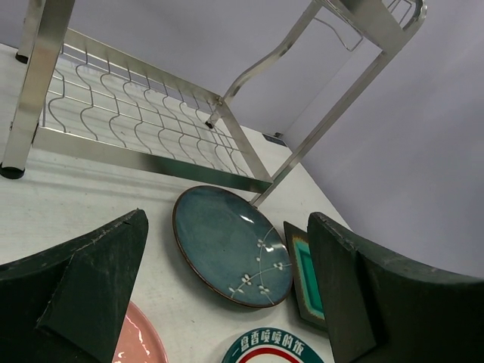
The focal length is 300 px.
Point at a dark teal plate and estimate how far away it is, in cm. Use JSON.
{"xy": [229, 243], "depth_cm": 45.4}
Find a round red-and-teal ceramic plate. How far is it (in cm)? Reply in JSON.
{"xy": [262, 344], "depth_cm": 34.9}
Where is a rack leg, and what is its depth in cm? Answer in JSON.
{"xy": [54, 19], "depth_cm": 24.4}
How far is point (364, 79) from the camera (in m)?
0.433
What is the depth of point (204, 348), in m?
0.321
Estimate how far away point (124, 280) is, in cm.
12.2
